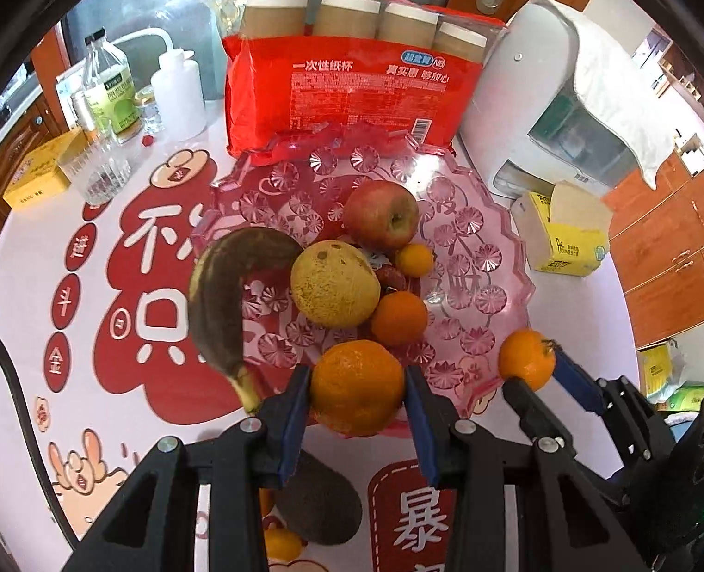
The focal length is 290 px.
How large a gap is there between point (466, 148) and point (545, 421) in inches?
14.67

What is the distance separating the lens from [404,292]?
21.1 centimetres

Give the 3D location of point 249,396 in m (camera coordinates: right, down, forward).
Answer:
(-0.056, 0.059, 0.137)

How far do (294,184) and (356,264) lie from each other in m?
0.119

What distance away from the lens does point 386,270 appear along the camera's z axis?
23.7 centimetres

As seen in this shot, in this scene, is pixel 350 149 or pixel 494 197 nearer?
pixel 350 149

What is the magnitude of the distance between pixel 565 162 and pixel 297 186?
0.317 m

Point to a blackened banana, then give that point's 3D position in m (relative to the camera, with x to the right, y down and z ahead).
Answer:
(225,292), at (-0.066, 0.003, 0.140)

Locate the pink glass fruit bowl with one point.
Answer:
(493, 246)

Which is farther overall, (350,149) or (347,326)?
(350,149)

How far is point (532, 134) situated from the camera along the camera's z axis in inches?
9.34

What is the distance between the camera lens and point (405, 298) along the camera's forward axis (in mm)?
206

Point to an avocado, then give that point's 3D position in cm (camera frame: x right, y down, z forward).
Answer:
[318,510], at (-2.2, 14.1, 13.8)

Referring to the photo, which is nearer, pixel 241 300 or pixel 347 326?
pixel 241 300

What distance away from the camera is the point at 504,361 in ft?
0.468

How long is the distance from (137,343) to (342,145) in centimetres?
26.9

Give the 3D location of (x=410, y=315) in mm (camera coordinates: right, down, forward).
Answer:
(42, 21, 204)

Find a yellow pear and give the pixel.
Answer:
[334, 283]

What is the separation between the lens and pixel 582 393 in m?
0.125

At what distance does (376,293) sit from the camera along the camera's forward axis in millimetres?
193

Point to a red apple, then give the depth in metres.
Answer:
(380, 215), 0.225 metres

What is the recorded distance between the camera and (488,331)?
21.3 cm
